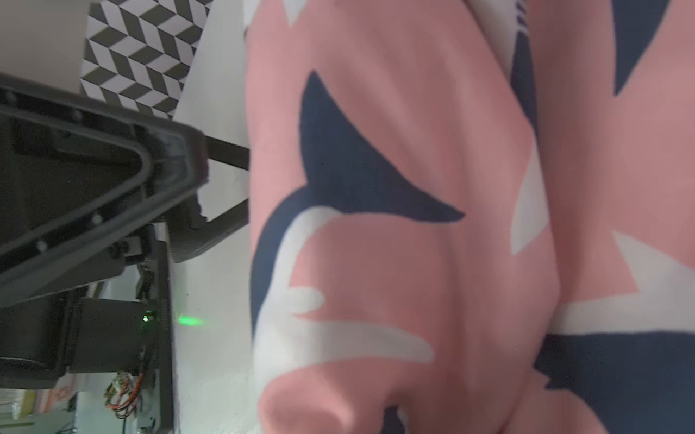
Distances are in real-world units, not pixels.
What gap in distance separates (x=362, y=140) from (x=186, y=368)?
0.858ft

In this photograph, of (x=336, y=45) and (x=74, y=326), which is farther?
(x=74, y=326)

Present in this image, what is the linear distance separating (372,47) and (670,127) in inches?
2.42

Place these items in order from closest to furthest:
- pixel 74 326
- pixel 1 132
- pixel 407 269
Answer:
pixel 407 269 → pixel 1 132 → pixel 74 326

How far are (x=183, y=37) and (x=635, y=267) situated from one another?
0.542 metres

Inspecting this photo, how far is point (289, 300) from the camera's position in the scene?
0.236 feet

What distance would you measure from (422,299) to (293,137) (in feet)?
0.135

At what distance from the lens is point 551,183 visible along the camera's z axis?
0.302 ft

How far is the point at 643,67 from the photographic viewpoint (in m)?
0.083

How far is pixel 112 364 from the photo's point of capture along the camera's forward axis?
1.116 ft

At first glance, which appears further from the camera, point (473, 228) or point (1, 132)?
point (1, 132)

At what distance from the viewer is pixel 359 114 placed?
77 mm

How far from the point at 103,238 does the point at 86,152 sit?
0.025 meters

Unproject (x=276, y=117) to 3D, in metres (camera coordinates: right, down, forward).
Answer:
(-0.015, -0.020, 0.079)

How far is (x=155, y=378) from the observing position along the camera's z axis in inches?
11.93

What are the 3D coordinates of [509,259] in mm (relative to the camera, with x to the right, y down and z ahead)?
(35, 9, 80)

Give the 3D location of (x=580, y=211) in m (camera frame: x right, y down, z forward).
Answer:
(0.054, -0.001, 0.088)

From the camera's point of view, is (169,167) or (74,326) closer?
(169,167)

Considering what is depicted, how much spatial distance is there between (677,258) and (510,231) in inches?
1.22

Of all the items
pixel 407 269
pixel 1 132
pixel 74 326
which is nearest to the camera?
pixel 407 269

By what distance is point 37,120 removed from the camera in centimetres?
9.9

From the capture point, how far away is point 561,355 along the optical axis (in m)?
0.086

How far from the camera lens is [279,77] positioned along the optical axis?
0.262 ft
